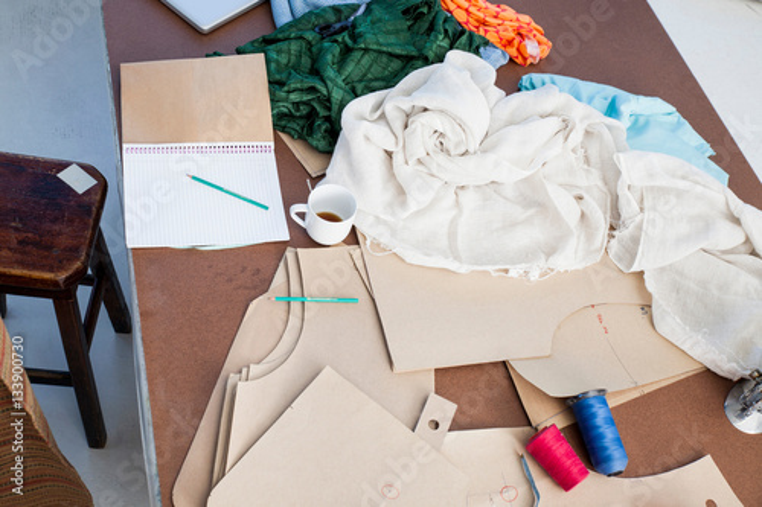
distance from the white ceramic cup located at column 326, row 213 to the spiral notebook located at column 203, row 148 is roughly 0.27 m
The range from the camera to the lined notebook page located at column 197, row 201 is 1.62 m.
Comparing the light blue knit garment located at column 639, row 119 and the blue thread spool located at column 599, row 431, the more distant object is the light blue knit garment.
The real-world distance between the teal pen located at column 316, row 299 and the blue thread spool located at column 599, row 431 is approximately 0.52 m.
The straight-line distance between the lined notebook page located at column 197, row 201 and the light blue knit garment located at column 639, row 119 is 0.96 m.
Between the spiral notebook located at column 203, row 148 and the spot at pixel column 653, row 57, the one closer to the camera is the spiral notebook located at column 203, row 148.
